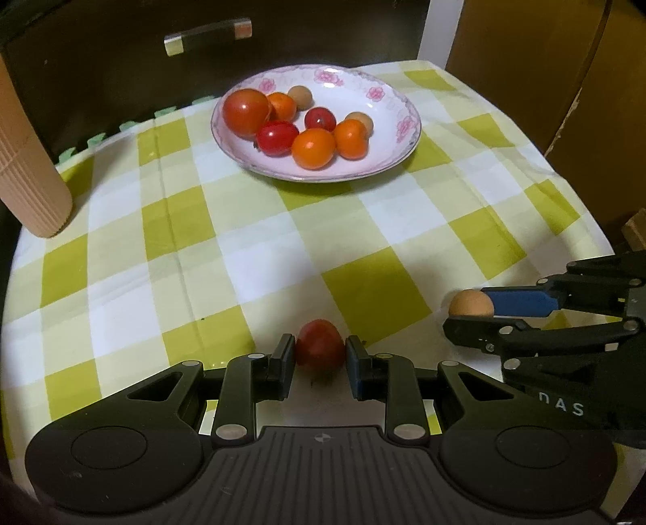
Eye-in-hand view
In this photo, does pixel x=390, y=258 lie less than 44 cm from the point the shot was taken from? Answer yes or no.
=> Yes
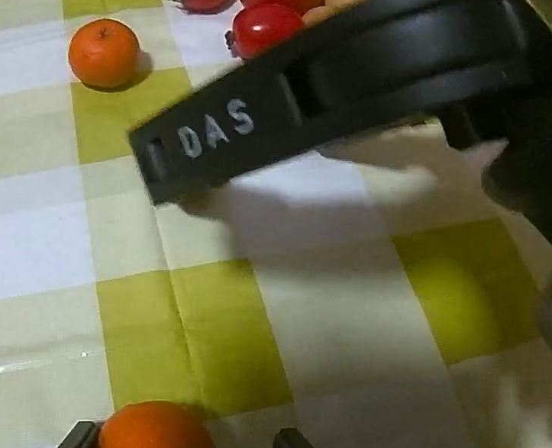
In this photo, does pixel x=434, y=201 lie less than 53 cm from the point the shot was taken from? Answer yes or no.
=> Yes
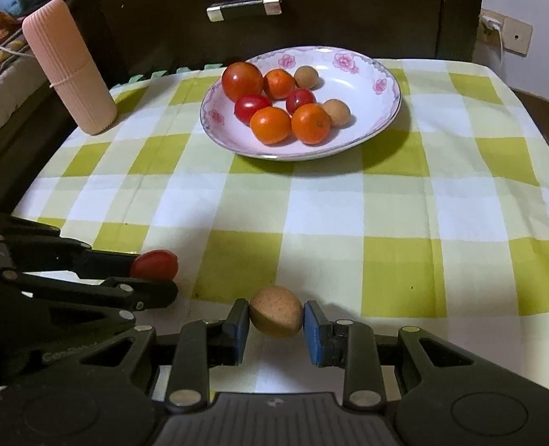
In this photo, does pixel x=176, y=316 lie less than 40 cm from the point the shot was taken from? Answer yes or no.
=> Yes
